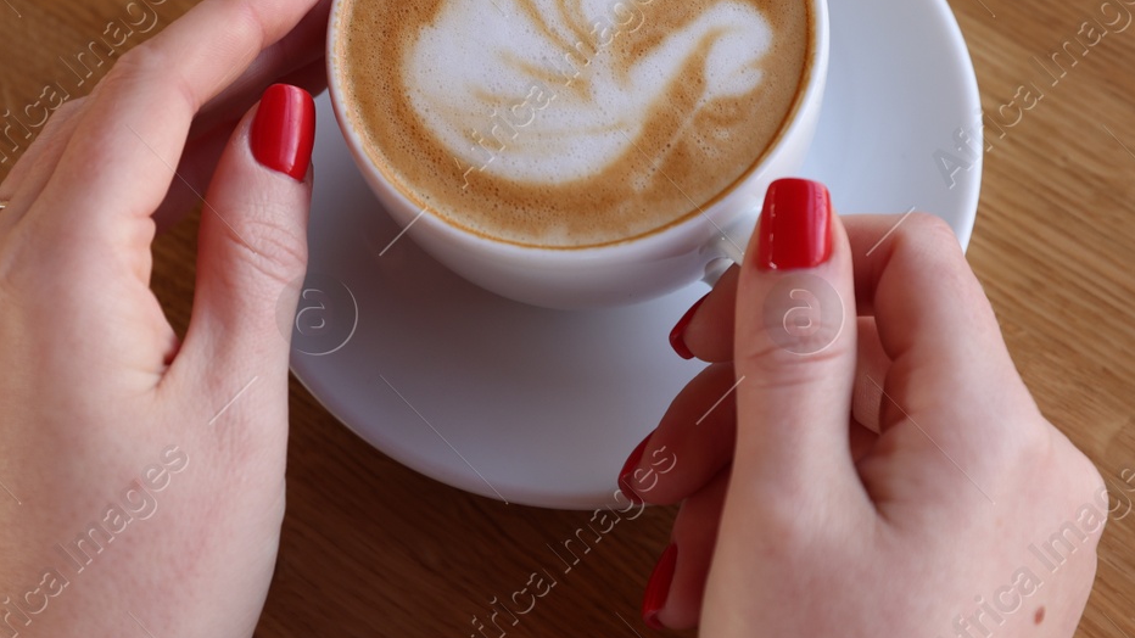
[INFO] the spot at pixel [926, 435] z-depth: 32.0 cm.
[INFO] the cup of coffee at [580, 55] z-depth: 36.0 cm.
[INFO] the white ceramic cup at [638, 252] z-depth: 34.0 cm.
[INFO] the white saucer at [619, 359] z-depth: 36.8 cm.
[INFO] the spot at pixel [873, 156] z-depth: 37.3 cm.
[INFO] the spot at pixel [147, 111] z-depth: 34.3 cm.
